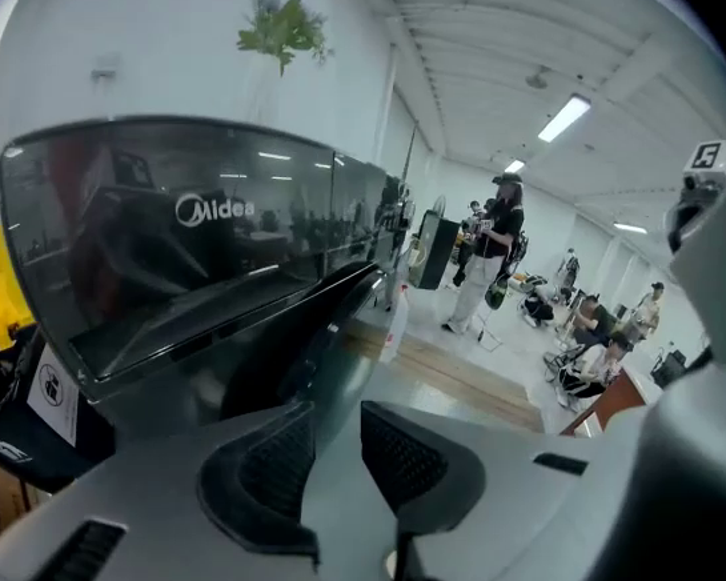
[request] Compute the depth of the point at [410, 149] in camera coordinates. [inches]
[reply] 122.6 in
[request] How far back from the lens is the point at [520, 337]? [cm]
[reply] 239.4 cm
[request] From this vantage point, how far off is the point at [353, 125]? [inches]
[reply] 52.1 in
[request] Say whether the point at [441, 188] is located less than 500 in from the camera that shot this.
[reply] yep
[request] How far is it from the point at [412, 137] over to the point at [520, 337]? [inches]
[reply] 137.9 in
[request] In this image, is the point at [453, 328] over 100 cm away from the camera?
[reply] yep
